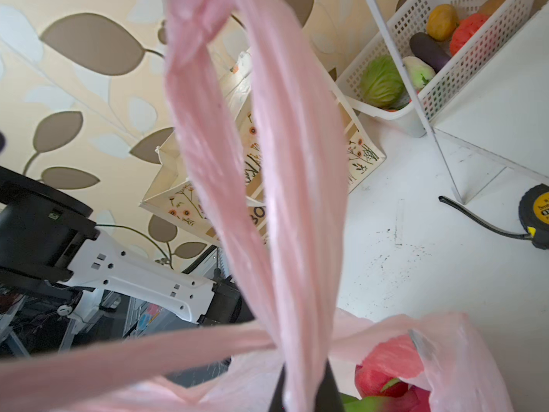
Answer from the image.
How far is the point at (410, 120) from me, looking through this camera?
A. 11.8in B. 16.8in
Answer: B
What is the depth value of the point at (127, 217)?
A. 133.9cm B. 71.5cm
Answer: B
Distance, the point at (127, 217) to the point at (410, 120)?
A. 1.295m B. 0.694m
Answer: B
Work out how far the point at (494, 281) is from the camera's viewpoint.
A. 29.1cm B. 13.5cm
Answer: A
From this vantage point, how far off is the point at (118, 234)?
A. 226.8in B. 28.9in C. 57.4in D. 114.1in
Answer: B
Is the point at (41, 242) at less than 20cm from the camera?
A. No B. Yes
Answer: A
